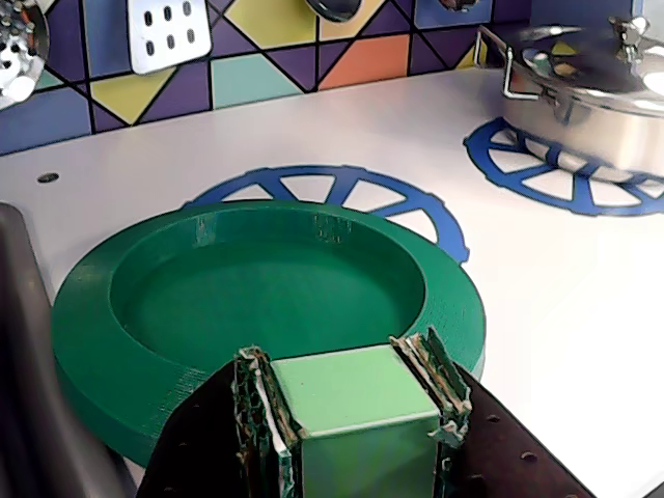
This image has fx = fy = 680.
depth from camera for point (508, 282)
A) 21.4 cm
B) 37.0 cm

A

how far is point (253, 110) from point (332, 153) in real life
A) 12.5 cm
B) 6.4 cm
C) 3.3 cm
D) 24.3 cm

B

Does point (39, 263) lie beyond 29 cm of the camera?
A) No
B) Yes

A

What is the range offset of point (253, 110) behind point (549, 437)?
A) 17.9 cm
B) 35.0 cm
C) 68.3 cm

A

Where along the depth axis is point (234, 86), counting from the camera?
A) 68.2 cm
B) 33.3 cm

B

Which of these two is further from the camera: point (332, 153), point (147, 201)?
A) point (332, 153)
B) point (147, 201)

A

